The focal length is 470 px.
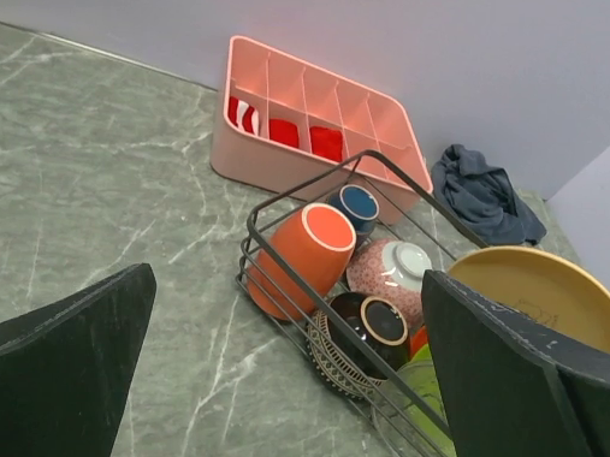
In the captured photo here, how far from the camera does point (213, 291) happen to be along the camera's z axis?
19.38 inches

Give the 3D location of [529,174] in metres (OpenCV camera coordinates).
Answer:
(0.476, -0.113, 0.989)

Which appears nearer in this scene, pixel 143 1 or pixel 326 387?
pixel 326 387

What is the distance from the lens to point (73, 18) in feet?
2.102

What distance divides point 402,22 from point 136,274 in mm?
685

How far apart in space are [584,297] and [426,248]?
10.89 inches

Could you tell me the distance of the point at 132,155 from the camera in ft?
1.848

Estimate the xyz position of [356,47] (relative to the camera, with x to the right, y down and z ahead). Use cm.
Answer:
(8.1, -28.2, 72.8)

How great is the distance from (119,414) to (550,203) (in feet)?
3.617

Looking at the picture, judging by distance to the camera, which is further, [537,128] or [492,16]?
[537,128]

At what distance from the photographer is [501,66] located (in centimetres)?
78.2

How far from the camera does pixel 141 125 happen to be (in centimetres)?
60.4

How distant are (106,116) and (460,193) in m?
0.563

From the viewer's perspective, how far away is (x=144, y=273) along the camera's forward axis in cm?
14.2

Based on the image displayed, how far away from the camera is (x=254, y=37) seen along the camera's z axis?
0.698 metres

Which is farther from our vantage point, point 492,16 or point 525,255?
point 492,16

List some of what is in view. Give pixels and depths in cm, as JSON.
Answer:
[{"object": "mug", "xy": [305, 259], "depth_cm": 42.3}]

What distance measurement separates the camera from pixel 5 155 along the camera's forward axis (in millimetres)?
483
